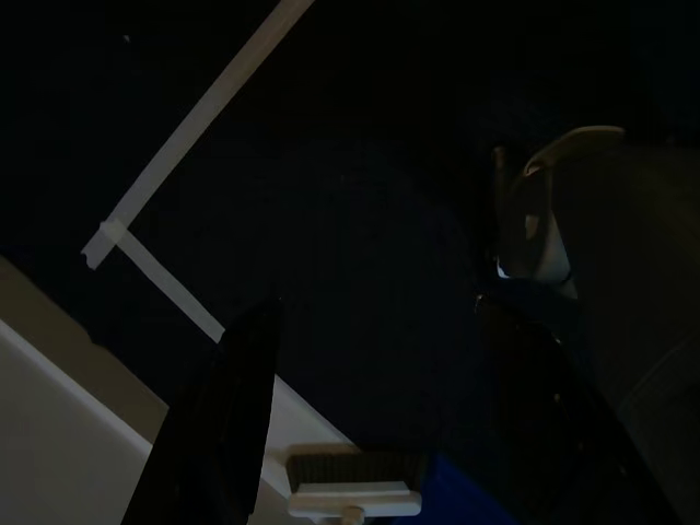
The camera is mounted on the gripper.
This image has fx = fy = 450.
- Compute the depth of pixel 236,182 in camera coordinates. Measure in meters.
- Estimated at 0.684 m.
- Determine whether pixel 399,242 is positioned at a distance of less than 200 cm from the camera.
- yes
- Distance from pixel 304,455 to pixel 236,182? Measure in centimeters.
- That's roughly 50.1 cm.
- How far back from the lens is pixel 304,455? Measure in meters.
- 0.808 m, roughly.
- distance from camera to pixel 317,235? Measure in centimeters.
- 69.0 cm or so.
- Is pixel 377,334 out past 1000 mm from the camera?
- no
